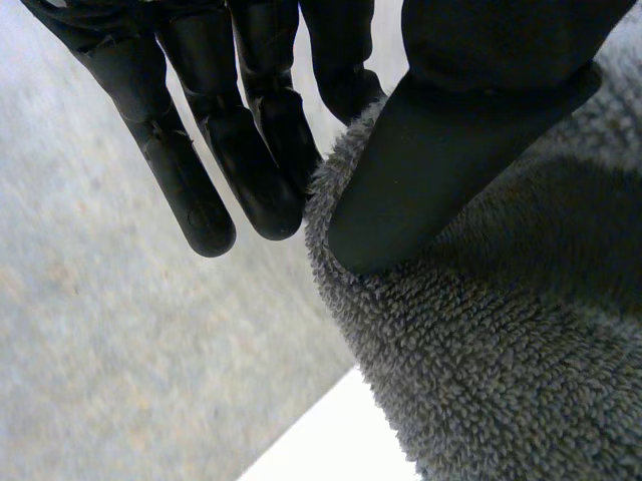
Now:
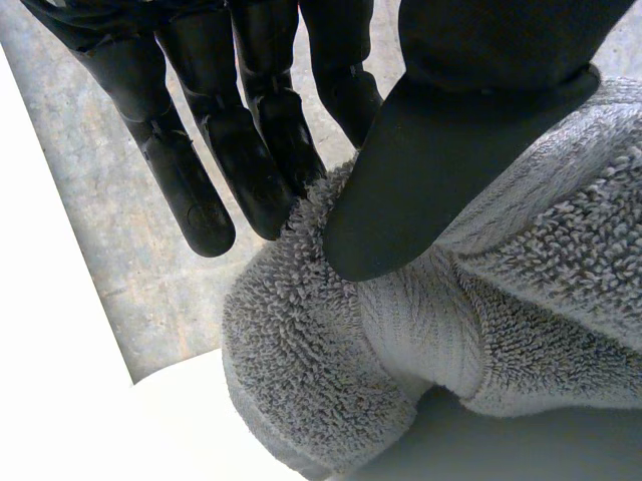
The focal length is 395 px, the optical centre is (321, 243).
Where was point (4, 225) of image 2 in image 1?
out of view
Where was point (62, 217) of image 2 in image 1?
out of view
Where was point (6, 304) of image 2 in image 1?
out of view
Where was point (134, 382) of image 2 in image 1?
out of view
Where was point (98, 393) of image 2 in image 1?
out of view
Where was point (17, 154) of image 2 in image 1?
out of view
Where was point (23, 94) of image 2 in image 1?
out of view
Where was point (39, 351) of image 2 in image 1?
out of view
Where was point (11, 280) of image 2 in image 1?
out of view
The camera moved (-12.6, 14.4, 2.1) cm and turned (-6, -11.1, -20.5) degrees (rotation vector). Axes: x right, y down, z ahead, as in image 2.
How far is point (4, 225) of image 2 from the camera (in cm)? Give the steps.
Match in image 1: out of view, so can't triangulate
Depth ≈ 43.1 cm
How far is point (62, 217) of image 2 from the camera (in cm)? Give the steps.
Match in image 1: out of view, so can't triangulate
Depth ≈ 55.5 cm
